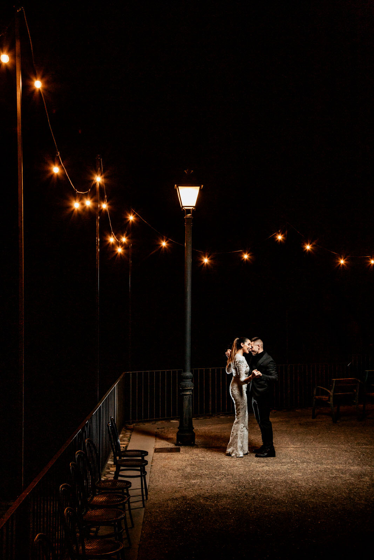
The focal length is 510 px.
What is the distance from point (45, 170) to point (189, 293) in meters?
15.7

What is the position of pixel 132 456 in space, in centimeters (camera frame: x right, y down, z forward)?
(-73, 235, 677)

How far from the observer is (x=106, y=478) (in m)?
7.40

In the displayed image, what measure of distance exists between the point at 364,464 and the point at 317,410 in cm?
533

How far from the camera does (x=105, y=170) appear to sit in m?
19.0

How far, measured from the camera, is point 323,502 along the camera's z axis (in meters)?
6.24

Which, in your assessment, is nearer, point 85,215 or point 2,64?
point 2,64

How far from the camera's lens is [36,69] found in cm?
721

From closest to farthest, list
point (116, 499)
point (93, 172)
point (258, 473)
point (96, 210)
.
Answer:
1. point (116, 499)
2. point (258, 473)
3. point (96, 210)
4. point (93, 172)

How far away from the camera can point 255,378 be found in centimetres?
855

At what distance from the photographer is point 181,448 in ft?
30.4

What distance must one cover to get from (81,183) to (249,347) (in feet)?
53.1

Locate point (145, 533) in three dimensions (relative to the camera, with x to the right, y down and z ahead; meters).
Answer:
(-0.43, 2.65, 5.30)

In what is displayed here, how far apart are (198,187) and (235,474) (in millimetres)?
5377

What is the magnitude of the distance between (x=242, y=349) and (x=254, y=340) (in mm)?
433

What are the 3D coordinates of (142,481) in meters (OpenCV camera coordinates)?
(-0.55, 2.48, 6.26)

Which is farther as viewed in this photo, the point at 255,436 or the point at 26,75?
the point at 26,75

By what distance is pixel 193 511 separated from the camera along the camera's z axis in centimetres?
594

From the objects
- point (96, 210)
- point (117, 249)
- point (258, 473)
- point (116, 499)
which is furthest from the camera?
point (117, 249)

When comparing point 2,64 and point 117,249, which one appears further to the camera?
point 117,249

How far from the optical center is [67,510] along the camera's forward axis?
11.7 feet

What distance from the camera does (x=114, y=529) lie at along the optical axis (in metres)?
4.93

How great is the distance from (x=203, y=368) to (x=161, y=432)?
8.52 feet
